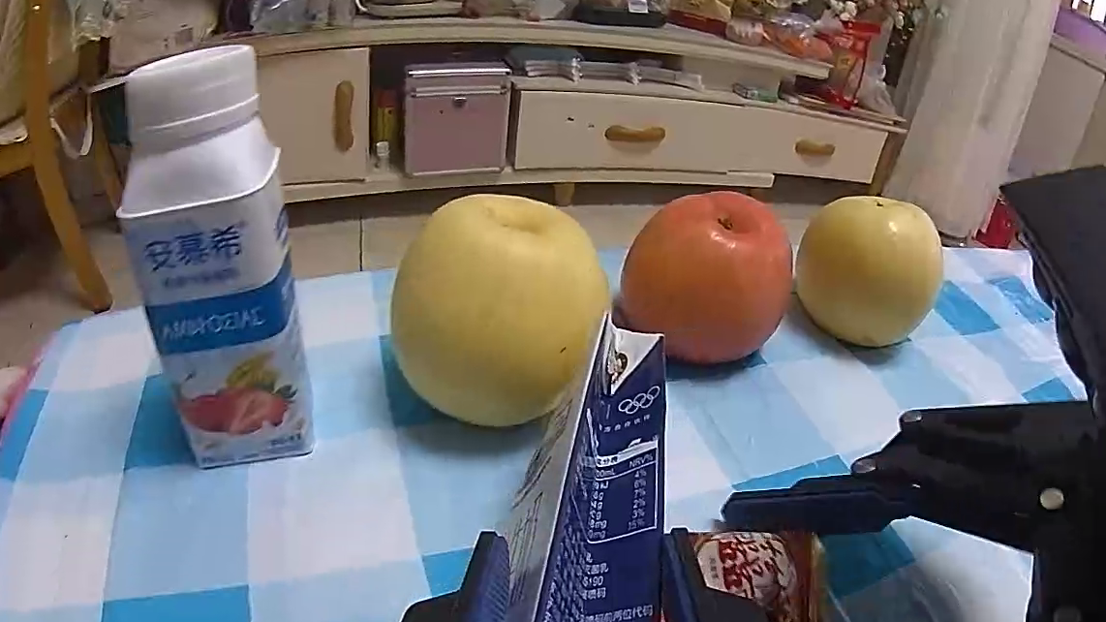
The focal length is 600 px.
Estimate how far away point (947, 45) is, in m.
1.277
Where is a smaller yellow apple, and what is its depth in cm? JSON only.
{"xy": [869, 269], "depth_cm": 25.5}
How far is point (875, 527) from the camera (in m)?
0.161
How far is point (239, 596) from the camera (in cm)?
14.9
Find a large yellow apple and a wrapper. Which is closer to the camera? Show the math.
Large yellow apple: pixel (496, 313), depth ≈ 17.6 cm
Wrapper: pixel (752, 565), depth ≈ 15.4 cm
Depths: 15.4 < 17.6
Closer to the camera: wrapper
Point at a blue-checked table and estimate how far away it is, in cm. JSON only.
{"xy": [200, 584], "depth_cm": 14.9}
